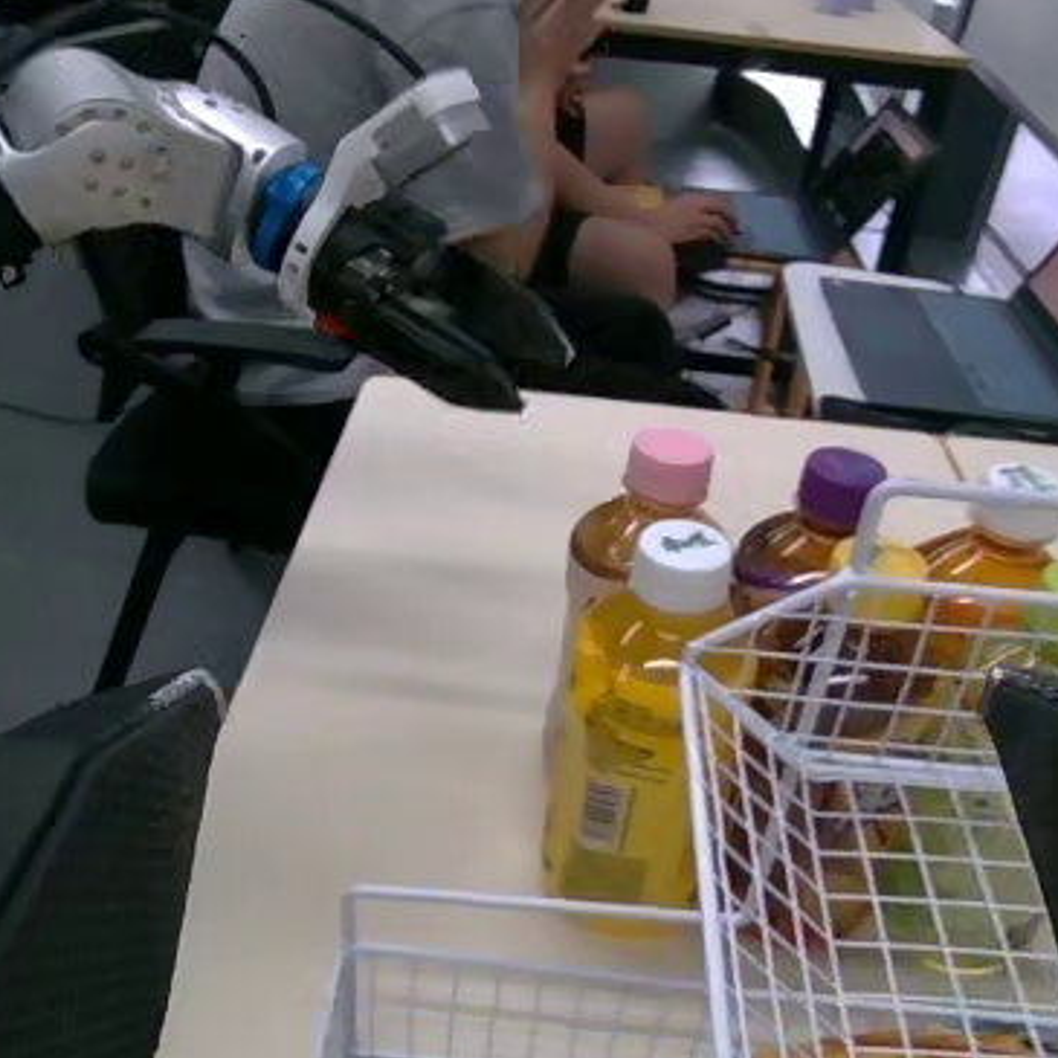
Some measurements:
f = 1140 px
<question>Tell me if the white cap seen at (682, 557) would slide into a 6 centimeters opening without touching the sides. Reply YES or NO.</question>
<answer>YES</answer>
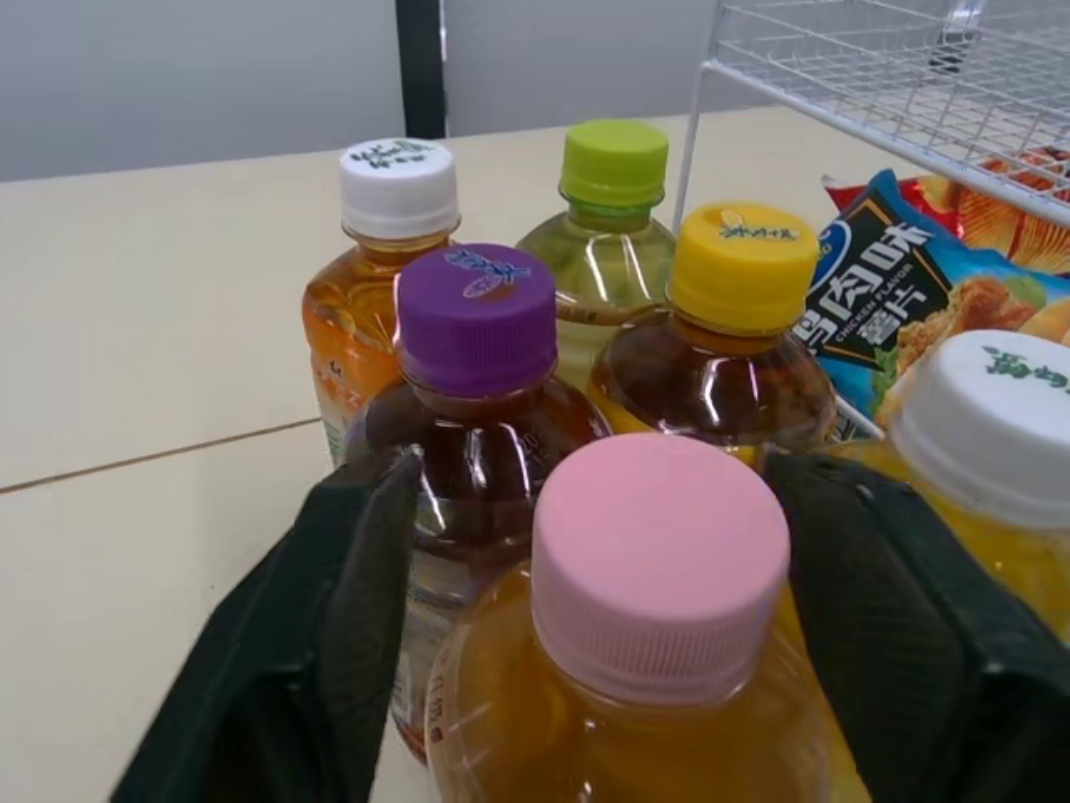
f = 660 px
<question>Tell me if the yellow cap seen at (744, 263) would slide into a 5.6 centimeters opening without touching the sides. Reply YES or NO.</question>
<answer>YES</answer>
